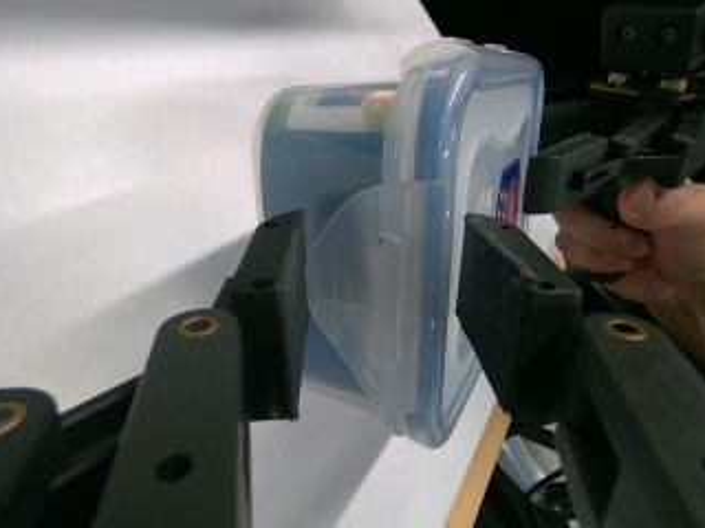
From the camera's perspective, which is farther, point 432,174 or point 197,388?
point 432,174

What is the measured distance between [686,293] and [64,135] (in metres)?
0.305

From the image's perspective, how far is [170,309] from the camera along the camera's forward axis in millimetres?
142

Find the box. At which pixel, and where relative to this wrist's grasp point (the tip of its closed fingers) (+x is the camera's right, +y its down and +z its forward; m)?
(404, 188), offset (0.002, -0.019, -0.004)

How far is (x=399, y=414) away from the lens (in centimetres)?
12.8

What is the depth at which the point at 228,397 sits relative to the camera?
0.061 metres

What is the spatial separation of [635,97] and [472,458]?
184mm

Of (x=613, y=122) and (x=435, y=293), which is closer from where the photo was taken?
(x=435, y=293)

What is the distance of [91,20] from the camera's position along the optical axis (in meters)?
0.166

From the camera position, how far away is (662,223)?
0.215 metres

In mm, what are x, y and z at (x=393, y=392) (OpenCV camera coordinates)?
(11, 34, 128)

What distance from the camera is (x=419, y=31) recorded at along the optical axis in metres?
0.426

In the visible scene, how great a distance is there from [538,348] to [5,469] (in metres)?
0.074

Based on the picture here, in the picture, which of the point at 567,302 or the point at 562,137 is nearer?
the point at 567,302

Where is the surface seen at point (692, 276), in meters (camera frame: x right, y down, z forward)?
(0.180, 0.006, 0.250)

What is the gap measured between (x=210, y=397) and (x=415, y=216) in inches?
2.50

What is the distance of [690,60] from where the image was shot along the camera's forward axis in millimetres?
211

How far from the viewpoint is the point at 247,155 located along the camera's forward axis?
19.5 centimetres
